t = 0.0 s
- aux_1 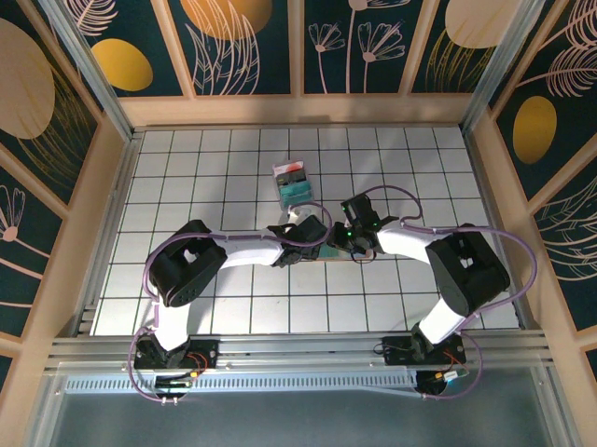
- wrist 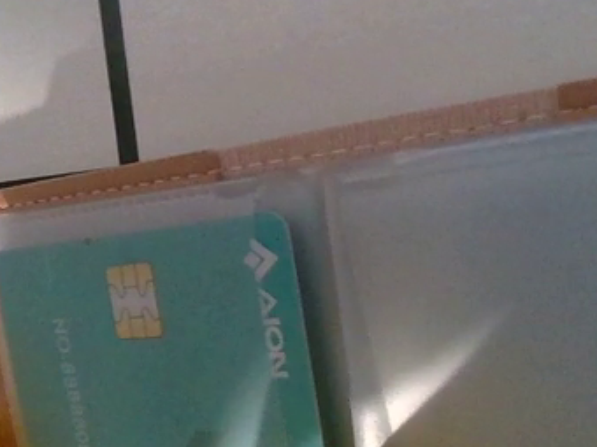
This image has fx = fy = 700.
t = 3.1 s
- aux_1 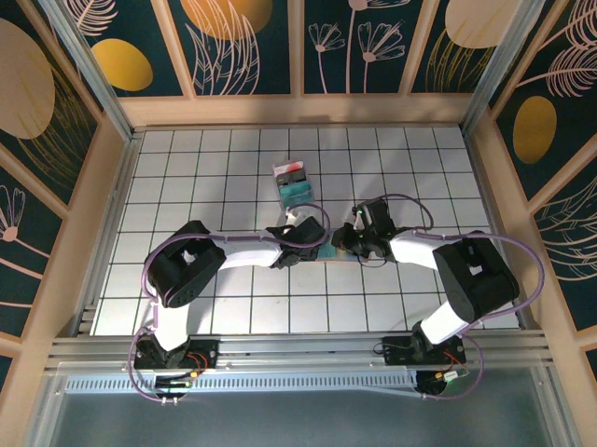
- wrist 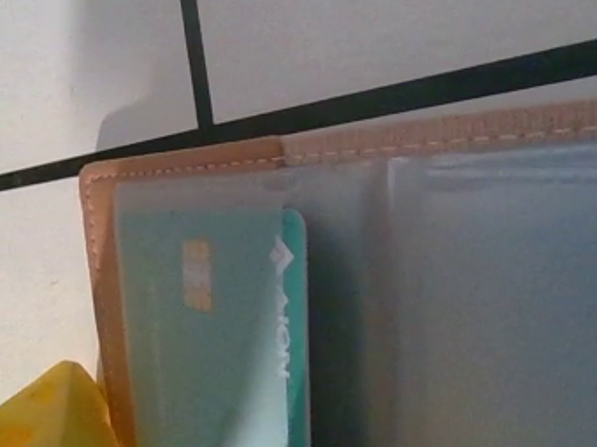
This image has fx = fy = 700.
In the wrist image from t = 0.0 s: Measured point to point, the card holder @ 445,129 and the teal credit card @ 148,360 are 2.1 inches apart.
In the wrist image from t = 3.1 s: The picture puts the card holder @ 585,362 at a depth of 3.1 inches.
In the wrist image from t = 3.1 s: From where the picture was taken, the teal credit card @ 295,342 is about 3.7 inches away.
